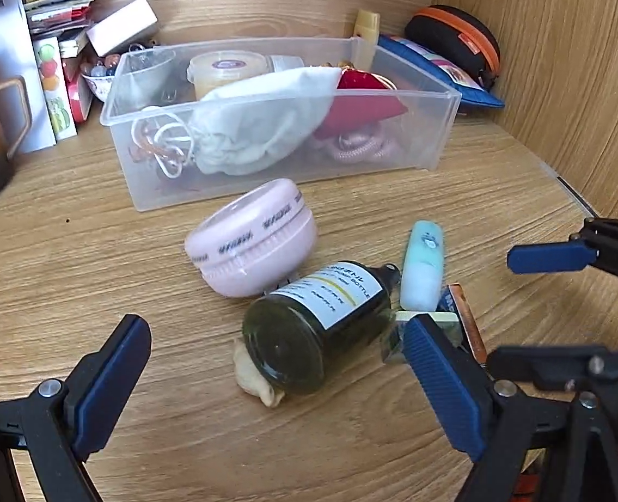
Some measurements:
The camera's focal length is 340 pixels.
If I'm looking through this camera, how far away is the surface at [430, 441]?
About 13.0 centimeters from the camera.

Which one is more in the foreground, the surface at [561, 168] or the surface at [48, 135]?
The surface at [48, 135] is the nearer one.

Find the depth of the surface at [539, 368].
It's 10.3 centimeters away.

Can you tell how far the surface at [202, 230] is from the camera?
Maybe 14.0 centimeters.

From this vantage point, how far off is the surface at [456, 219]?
24.2 centimeters or so.

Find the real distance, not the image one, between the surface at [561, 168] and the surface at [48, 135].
Looks like 59.1 centimeters.

